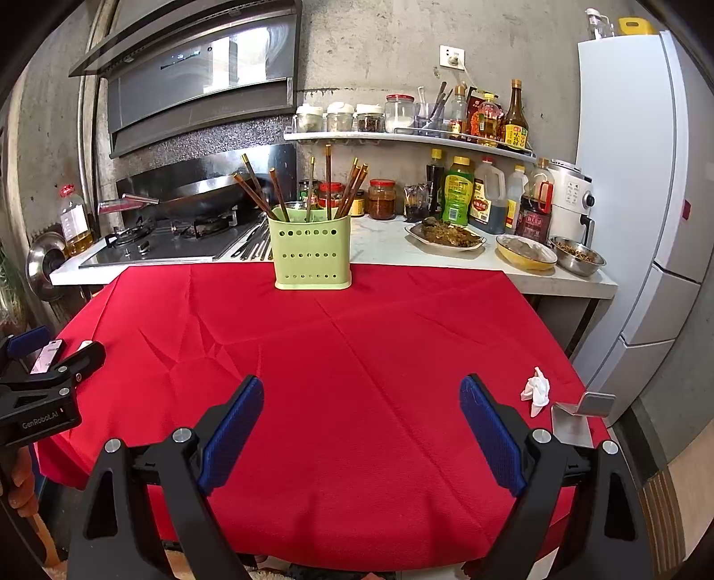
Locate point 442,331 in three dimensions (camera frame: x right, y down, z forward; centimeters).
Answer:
(12.4, 4.1, 40.2)

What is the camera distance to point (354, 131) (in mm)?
725

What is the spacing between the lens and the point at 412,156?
0.83m

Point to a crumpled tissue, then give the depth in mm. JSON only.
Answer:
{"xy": [535, 390], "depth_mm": 271}

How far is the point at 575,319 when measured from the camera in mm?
754

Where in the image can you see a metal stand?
[575,417]

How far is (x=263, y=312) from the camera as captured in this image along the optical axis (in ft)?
1.42

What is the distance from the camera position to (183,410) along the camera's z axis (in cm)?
26.3

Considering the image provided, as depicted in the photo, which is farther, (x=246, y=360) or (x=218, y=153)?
(x=218, y=153)

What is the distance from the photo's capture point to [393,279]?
0.53 metres

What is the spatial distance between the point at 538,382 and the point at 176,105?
4.272ft

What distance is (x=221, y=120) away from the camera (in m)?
0.71

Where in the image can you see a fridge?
[642,214]

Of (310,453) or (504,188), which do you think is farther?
(504,188)

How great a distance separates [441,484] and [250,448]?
192 mm

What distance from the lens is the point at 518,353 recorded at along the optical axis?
36.0 cm

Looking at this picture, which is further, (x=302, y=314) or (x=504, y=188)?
(x=504, y=188)

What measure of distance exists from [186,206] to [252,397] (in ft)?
2.37

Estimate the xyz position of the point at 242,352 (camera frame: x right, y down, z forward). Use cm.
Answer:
(-16.4, 6.6, 35.3)

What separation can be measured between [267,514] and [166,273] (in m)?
0.59
